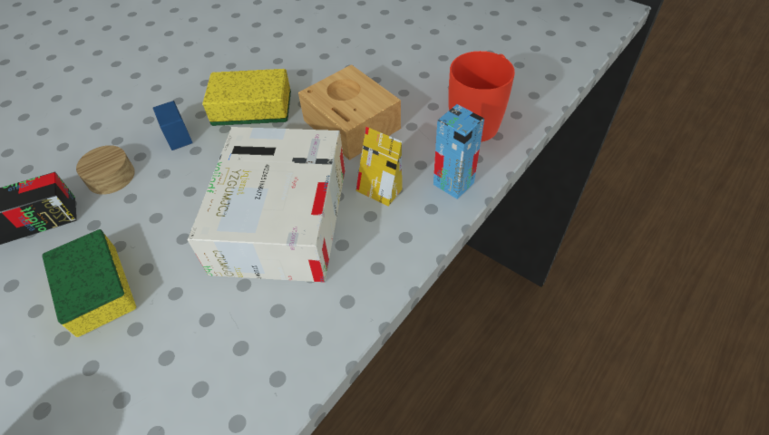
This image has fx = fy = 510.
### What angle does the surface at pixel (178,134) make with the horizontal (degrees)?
90

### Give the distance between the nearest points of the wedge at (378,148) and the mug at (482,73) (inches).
4.0

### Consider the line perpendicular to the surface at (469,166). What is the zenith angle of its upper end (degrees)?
90

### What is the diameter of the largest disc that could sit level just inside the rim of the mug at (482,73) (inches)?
2.7

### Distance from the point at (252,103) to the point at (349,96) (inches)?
4.7

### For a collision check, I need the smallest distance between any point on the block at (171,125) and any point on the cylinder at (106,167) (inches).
1.8

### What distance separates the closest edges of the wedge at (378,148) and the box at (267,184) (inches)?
0.6

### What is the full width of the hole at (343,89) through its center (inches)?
1.6

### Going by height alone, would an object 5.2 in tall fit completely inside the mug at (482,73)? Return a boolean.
false

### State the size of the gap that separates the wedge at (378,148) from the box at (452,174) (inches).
1.4

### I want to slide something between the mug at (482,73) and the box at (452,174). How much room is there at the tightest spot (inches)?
1.8

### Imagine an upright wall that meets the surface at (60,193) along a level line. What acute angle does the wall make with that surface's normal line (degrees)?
89

